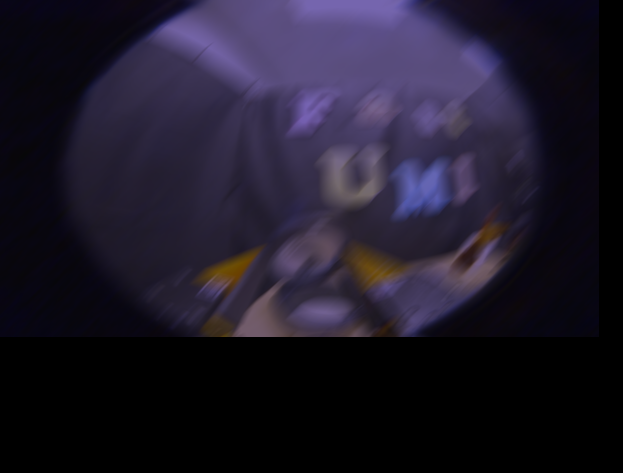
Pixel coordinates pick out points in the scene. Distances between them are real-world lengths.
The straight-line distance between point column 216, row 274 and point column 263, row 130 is 1118 mm.
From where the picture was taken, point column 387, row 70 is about 1783 mm away.
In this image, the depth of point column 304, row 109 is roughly 1077 mm.
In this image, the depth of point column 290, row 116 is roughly 1092 mm.
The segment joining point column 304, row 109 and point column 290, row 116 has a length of 116 mm.
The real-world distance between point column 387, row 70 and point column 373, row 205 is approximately 2548 mm.
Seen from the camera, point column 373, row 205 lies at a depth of 779 mm.
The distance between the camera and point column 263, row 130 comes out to 1105 mm.
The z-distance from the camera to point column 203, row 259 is 595 mm.
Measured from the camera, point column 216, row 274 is 87 mm away.
